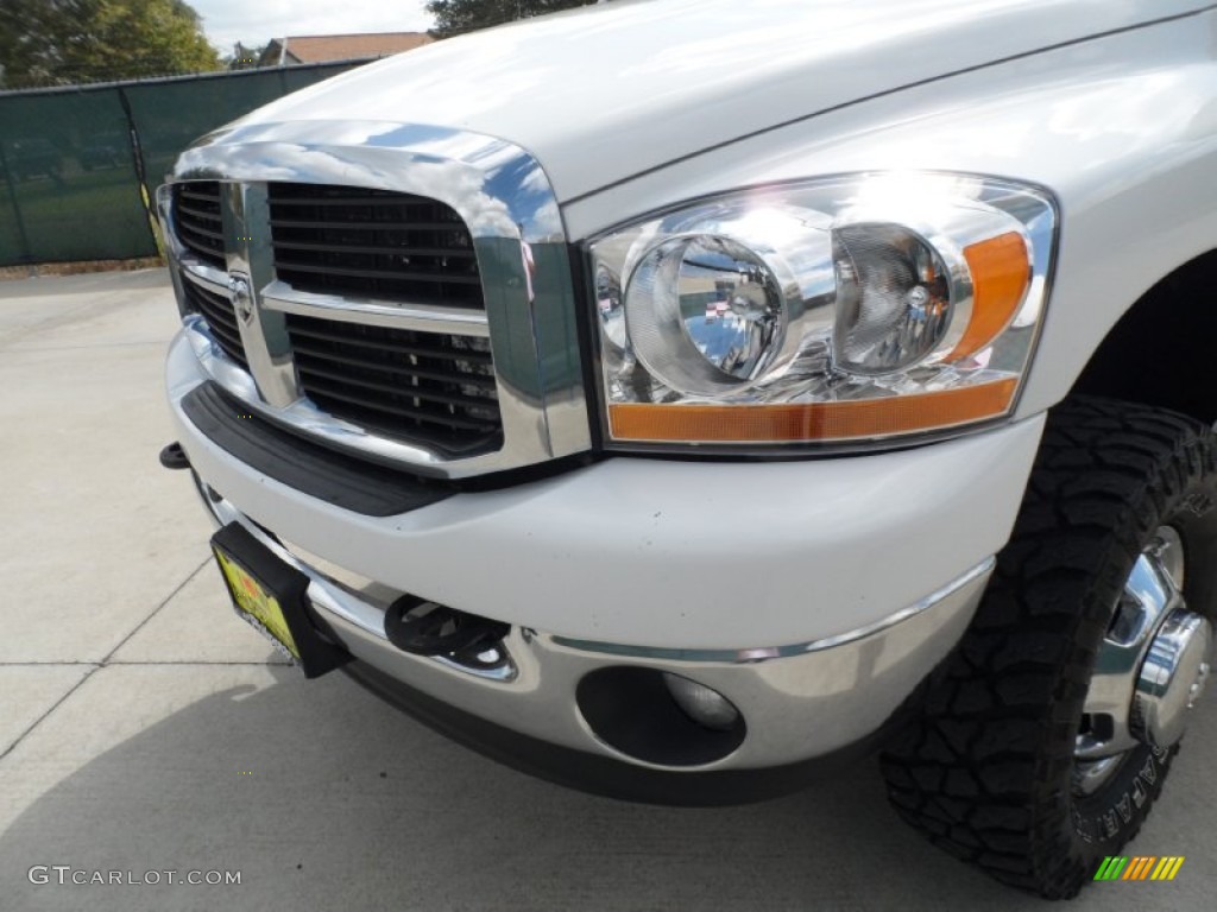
**How far from the camera would you say the headlight lens at pixel column 823, row 309 is? Roughly is fine.**
1.5 meters

**how far apart the yellow paper license plate at pixel column 257, row 605 and the headlight lens at pixel column 823, row 309
Roughly is fine.**
1.0 meters

**how far away is the chrome bumper at pixel column 755, row 682 from the camera in this shot
Roughly is fine.**
1.5 meters

**distance from camera to the yellow paper license plate? Roughly is fine.**
2.0 meters

**distance camera the amber turn signal lens at pixel column 813, row 418
Roughly is fine.**
1.5 meters

